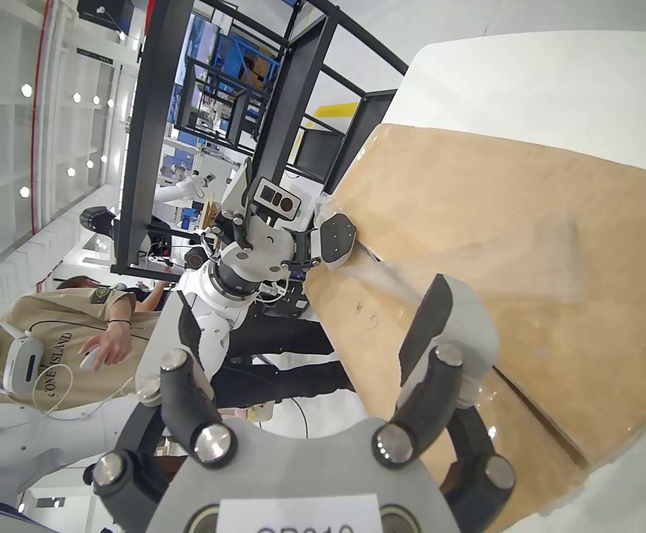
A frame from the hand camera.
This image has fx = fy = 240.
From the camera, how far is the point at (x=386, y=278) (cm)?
23.3

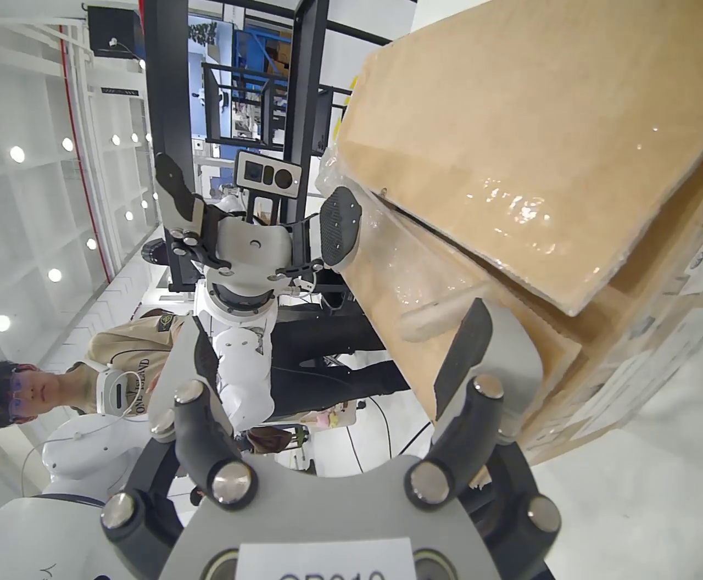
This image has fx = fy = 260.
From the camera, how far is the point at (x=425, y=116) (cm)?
17.0

